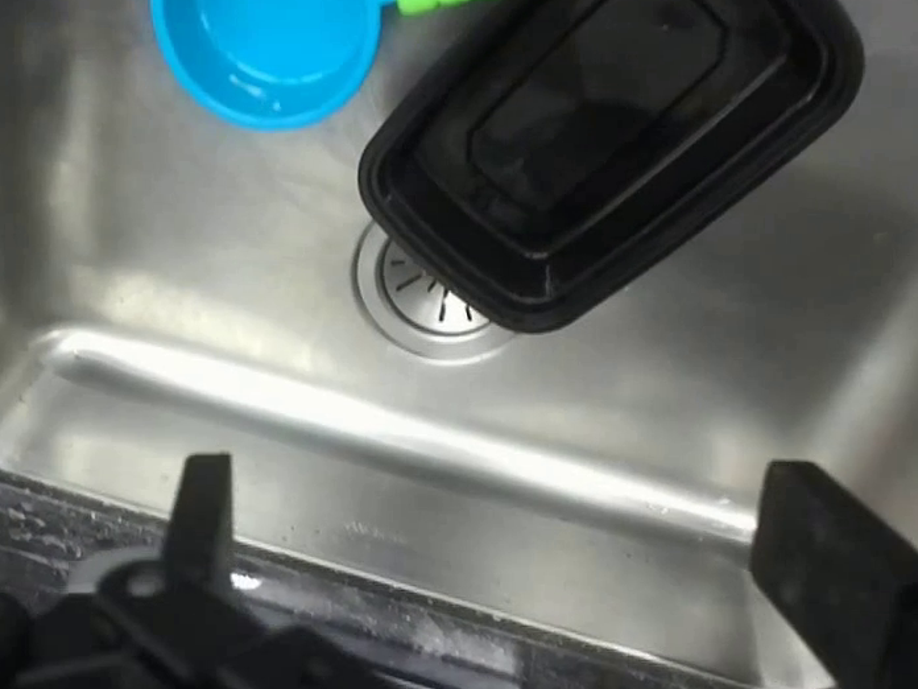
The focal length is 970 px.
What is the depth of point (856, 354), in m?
0.552
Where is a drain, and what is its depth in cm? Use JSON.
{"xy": [418, 313], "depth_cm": 61.9}
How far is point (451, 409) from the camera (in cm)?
65.0
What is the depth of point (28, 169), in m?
0.589
